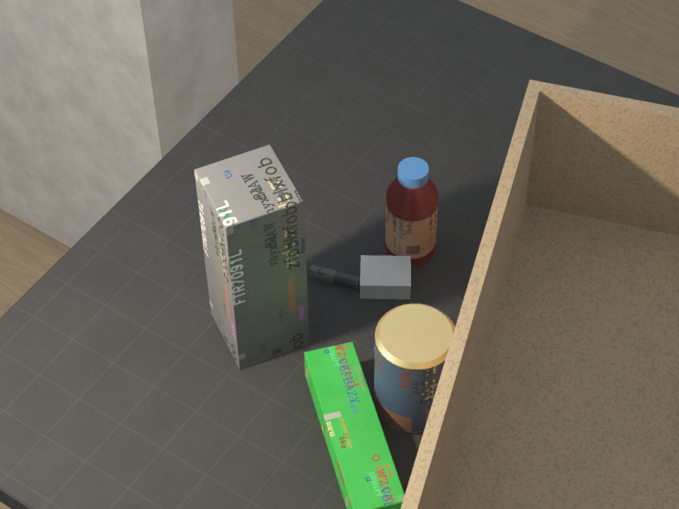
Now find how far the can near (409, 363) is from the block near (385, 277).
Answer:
~0.19 meters
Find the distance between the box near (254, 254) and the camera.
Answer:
~1.42 meters
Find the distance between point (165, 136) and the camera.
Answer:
~2.39 meters
